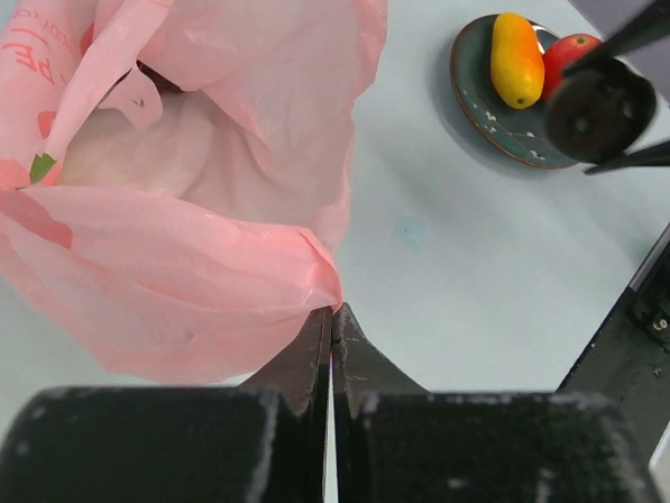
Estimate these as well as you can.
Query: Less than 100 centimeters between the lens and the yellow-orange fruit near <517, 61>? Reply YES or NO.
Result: YES
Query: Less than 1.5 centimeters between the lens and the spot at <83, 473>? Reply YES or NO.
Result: NO
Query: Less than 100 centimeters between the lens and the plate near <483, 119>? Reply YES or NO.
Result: YES
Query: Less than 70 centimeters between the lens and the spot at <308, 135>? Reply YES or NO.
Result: YES
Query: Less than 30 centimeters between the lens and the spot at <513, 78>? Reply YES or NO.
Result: NO
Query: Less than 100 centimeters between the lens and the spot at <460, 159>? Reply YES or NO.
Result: YES
